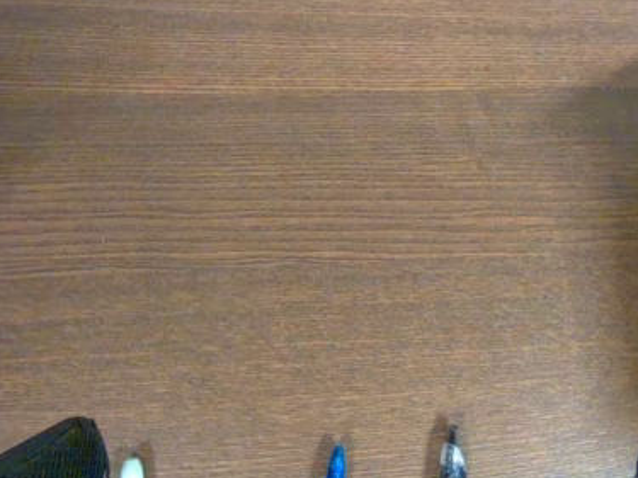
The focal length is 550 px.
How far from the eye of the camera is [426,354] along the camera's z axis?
301 millimetres

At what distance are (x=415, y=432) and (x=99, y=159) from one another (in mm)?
236

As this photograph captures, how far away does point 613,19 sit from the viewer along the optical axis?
0.347 meters

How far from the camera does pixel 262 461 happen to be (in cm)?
29.1

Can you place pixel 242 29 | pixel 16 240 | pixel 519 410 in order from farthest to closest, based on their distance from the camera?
pixel 242 29 > pixel 16 240 > pixel 519 410

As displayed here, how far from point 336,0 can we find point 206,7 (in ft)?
0.264

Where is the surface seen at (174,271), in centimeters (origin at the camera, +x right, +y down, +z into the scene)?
(-7.9, 1.8, 31.7)

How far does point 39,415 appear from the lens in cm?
30.1

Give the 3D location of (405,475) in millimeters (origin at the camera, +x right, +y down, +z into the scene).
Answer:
(46, 125, 286)

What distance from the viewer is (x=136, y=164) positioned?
0.332m

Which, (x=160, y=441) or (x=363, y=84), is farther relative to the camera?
(x=363, y=84)

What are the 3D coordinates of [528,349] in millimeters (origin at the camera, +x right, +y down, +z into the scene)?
(118, 62, 299)

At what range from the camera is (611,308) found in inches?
11.91

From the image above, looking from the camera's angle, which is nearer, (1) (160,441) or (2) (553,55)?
(1) (160,441)

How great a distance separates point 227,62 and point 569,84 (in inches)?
8.42

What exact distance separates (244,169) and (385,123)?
8.8 centimetres

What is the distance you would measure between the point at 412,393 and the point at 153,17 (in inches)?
10.76

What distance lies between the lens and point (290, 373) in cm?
30.1

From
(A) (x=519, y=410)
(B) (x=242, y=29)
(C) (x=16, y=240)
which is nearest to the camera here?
(A) (x=519, y=410)

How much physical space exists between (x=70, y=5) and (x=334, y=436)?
0.301 meters

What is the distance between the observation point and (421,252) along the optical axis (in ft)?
1.031

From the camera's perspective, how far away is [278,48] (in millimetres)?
347

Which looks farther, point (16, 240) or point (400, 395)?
point (16, 240)
